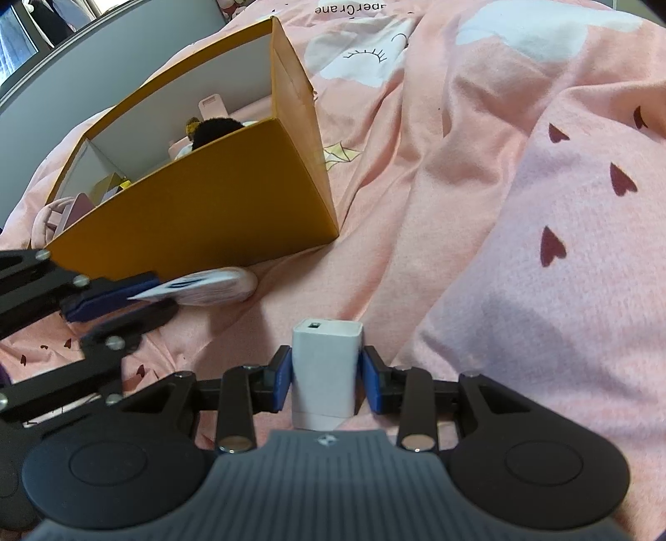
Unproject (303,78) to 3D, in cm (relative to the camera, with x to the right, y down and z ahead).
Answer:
(-2.6, -21.2, 28.1)

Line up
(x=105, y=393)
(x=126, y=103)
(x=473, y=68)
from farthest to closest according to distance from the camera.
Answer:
(x=126, y=103) → (x=473, y=68) → (x=105, y=393)

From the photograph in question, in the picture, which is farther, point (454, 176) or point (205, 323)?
point (205, 323)

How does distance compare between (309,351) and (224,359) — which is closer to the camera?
(309,351)

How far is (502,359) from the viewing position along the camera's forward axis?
96 millimetres

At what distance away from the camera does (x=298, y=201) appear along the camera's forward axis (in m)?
0.190

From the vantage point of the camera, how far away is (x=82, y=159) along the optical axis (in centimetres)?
29.3

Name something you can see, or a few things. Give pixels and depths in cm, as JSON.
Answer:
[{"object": "rumpled pink bedspread", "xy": [458, 175], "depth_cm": 16.3}, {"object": "charger", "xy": [324, 371], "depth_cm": 12.7}, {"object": "packet", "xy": [207, 287], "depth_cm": 15.1}, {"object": "orange box", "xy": [217, 200], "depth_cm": 17.7}]

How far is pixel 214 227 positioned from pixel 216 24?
2296mm

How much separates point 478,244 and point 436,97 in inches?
6.09

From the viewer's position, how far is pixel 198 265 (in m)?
0.238

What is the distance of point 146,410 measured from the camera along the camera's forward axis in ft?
0.232

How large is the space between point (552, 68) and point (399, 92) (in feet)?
0.593

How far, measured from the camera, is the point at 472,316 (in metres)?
0.115

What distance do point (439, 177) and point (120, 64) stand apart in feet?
5.956

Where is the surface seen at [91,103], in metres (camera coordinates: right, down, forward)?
(-1.167, -0.864, 1.018)

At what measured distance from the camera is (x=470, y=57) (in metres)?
0.153

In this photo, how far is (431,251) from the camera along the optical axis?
15.7 cm
